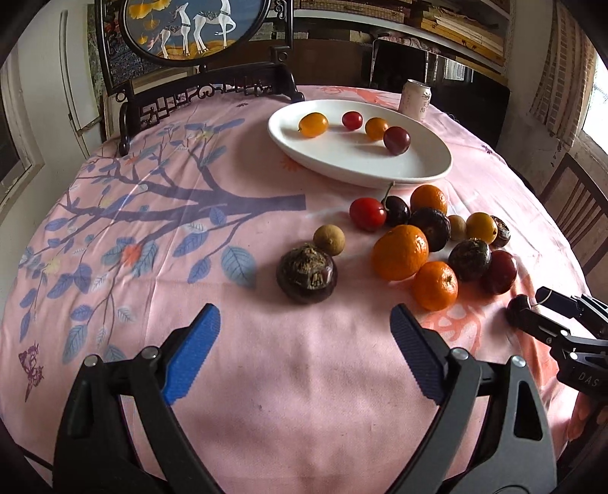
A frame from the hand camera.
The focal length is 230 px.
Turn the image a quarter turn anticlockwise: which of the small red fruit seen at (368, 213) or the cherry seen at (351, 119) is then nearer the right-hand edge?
The small red fruit.
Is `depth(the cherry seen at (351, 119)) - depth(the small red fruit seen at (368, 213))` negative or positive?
Positive.
